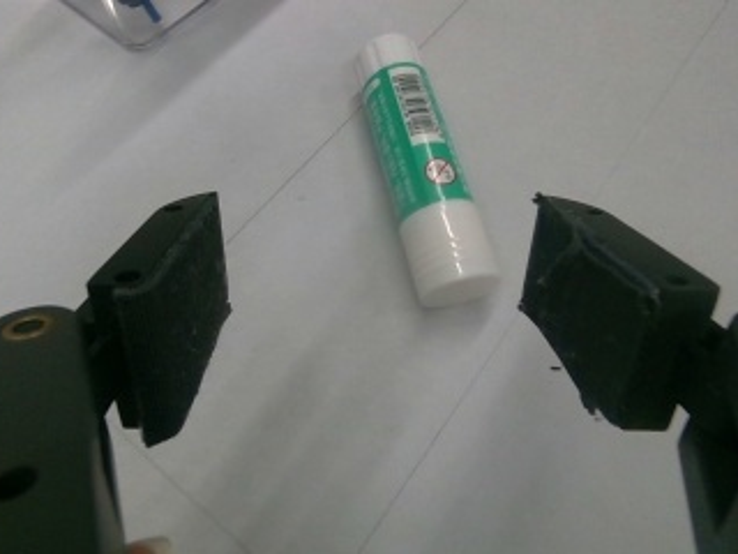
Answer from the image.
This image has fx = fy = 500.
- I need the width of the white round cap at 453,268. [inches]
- 1.0 inches
